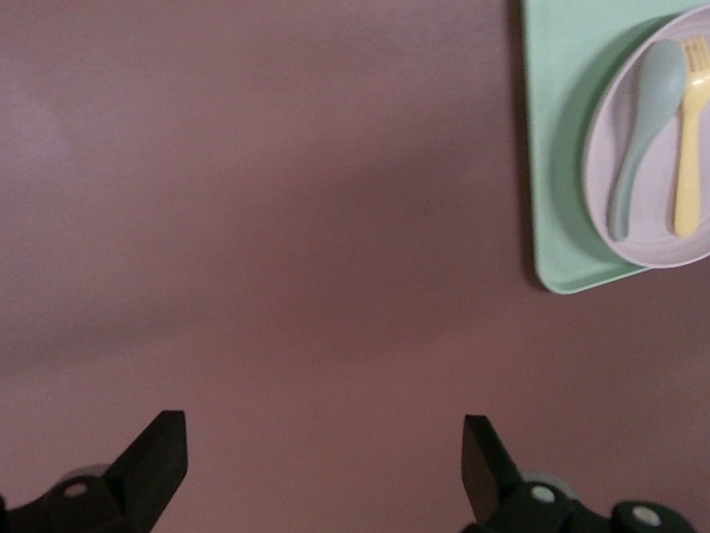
is the spot at [201, 11] closer than 48 centimetres to the camera -> Yes
Measure the straight-line distance from the spot at [318, 529] to the spot at [275, 206]. -> 30.6 centimetres
ok so the spot at [69, 511] and the spot at [318, 529], which one is further away from the camera in this shot -> The spot at [318, 529]
From the camera's point of view, is the spot at [95, 223] or the spot at [252, 506] farther away? -> The spot at [252, 506]
Is the spot at [275, 206] more than 50 centimetres from where the picture was taken? -> No
